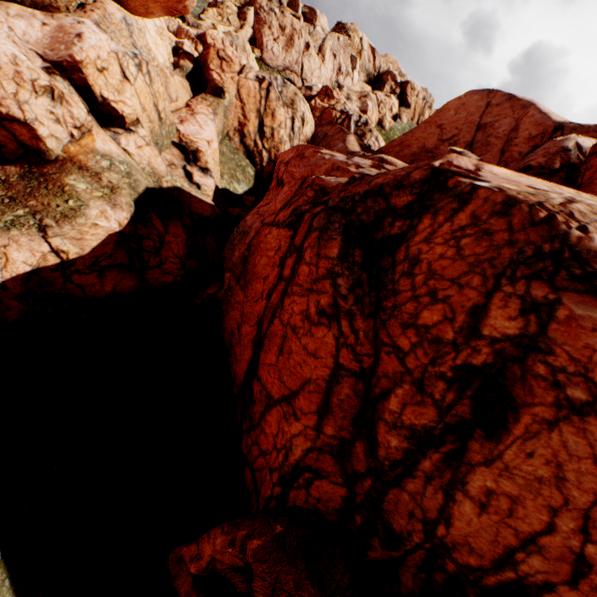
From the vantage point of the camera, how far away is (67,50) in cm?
1231

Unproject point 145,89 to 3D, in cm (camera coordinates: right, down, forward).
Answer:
(-817, -1121, 1598)

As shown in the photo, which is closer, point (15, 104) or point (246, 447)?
point (246, 447)

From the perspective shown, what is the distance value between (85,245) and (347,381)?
11.8 metres

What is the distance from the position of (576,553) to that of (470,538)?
2.05 metres

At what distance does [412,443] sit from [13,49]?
19.0 m

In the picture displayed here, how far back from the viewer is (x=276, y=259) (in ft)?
37.4

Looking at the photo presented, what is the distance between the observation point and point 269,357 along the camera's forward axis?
33.8 feet

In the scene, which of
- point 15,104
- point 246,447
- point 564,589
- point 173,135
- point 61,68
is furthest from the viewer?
point 173,135

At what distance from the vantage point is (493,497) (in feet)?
23.1

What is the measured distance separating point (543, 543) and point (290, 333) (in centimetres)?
778

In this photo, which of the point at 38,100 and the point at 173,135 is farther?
the point at 173,135

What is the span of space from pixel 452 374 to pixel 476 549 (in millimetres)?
4688

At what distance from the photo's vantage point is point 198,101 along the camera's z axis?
24.8m

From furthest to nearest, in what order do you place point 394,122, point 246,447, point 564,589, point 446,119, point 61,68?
point 394,122 → point 446,119 → point 61,68 → point 246,447 → point 564,589

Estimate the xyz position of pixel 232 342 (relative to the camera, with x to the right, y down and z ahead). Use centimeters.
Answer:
(-300, 202, 1362)

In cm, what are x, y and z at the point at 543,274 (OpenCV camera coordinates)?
(525, -51, 640)

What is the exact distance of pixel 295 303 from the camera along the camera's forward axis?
9.55 meters

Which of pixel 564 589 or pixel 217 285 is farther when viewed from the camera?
pixel 217 285

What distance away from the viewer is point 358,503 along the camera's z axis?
8.20 metres

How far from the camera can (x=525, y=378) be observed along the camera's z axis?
6.40m

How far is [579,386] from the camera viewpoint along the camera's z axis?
19.7 feet

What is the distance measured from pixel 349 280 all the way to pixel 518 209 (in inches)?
170
